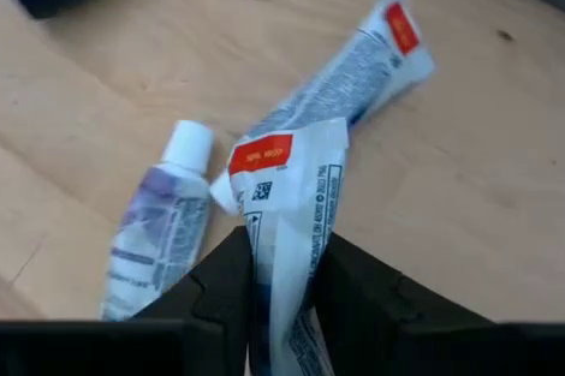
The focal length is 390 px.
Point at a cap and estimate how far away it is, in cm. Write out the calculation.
Location: (186, 150)
Opposite edges: (183, 166), (197, 123)
Apparent size = √((197 − 183)² + (166 − 123)²) = 45 px
Actual size ≈ 1.9 cm
Distance from the camera = focal length × actual size ÷ apparent size = 390 × 1.9 ÷ 45 = 16.5 cm
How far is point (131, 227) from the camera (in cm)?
14.8
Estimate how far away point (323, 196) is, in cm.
9.0
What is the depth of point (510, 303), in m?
0.142
